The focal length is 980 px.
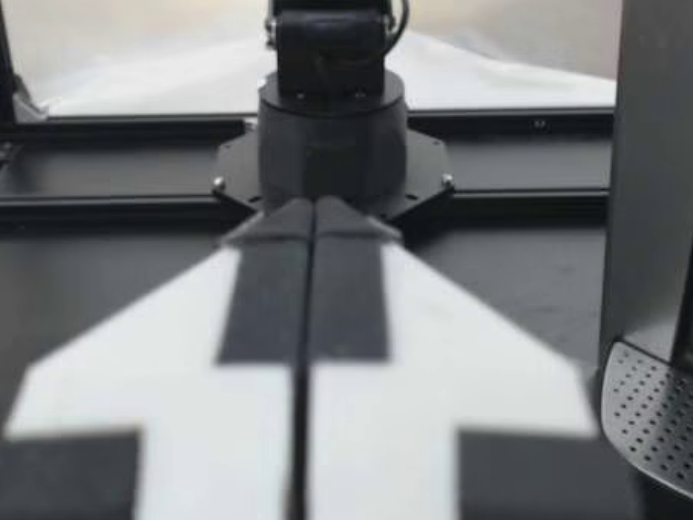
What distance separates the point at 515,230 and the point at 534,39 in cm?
34.6

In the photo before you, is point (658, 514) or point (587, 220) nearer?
point (658, 514)

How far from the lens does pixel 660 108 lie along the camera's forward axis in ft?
1.656

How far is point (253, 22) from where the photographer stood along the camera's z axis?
104.0 centimetres

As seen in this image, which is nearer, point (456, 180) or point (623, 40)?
point (623, 40)

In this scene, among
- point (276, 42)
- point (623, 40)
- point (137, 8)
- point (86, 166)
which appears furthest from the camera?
point (137, 8)

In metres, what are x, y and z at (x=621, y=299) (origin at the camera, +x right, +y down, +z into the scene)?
(0.160, 0.023, 0.578)

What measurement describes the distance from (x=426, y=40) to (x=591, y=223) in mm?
369

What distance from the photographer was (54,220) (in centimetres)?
79.6

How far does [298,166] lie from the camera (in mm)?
741

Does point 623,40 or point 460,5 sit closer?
point 623,40

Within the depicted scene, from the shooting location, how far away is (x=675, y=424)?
1.774ft

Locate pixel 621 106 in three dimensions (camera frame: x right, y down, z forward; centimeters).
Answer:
(14.5, -8.1, 52.1)

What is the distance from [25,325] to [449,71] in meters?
0.553

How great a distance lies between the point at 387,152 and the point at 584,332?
8.13 inches

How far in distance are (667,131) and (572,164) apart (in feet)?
1.100

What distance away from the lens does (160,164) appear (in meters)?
0.871

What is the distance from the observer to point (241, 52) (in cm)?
104.4

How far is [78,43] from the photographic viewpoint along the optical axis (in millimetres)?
1020

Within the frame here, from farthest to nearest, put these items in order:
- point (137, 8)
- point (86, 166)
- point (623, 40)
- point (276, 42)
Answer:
1. point (137, 8)
2. point (86, 166)
3. point (276, 42)
4. point (623, 40)

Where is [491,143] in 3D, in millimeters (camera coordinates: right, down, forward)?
(130, -105, 882)

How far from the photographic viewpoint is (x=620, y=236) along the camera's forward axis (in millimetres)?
558

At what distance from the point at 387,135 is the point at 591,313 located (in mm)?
203
